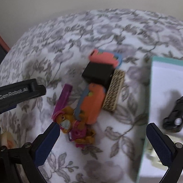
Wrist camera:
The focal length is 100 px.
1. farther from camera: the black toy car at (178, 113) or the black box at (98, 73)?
the black box
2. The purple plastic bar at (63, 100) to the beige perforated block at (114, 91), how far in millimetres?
103 mm
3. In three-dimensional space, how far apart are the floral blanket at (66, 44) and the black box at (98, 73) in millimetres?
192 mm
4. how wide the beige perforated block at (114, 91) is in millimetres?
21 mm
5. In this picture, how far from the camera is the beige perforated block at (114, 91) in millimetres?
178 mm
